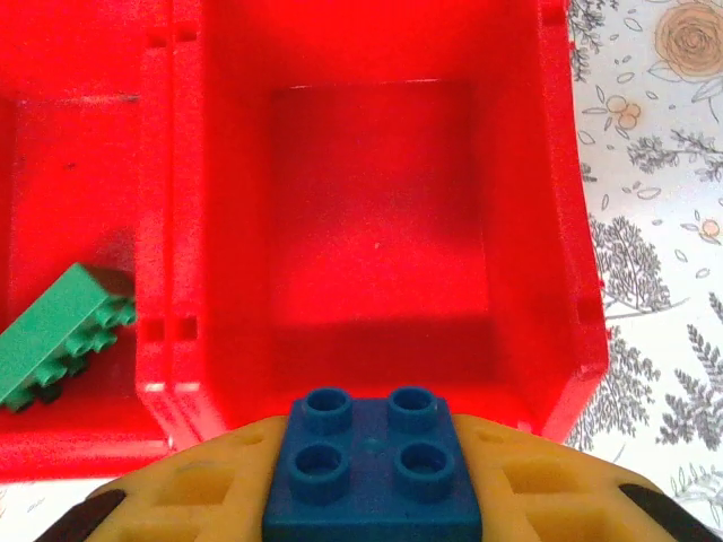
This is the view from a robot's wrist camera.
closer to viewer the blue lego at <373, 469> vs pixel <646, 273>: blue lego at <373, 469>
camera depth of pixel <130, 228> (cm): 20.3
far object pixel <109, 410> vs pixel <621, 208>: pixel <621, 208>
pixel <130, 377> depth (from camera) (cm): 19.5
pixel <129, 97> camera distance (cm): 20.9
